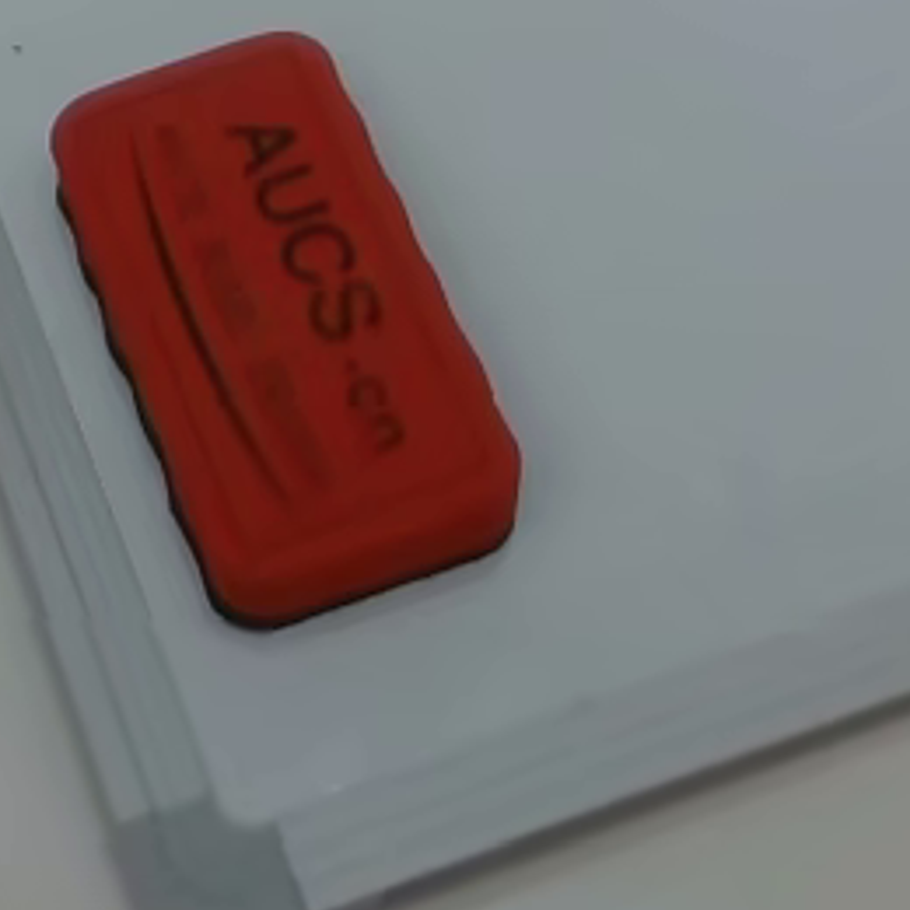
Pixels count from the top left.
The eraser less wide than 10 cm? Yes.
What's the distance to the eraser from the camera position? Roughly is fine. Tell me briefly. Roughly 36 cm.
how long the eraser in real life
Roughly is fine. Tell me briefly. Around 11 cm long.
